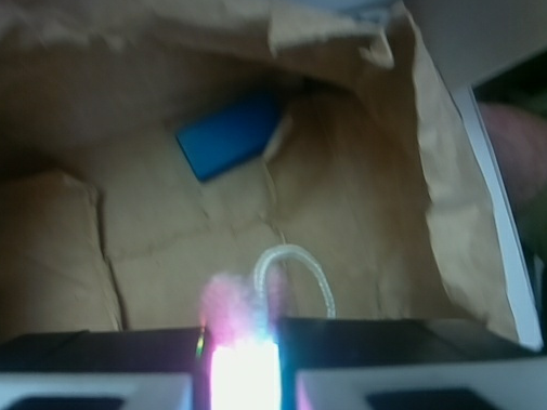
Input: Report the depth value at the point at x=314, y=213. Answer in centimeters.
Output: 24.0 centimeters
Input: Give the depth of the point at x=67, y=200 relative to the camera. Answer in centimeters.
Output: 20.5 centimeters
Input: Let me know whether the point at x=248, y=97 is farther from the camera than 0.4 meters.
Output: no
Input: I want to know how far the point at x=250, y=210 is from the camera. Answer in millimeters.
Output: 233 millimeters
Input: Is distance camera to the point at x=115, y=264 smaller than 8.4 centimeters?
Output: no
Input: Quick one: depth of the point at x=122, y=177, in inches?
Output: 8.4 inches
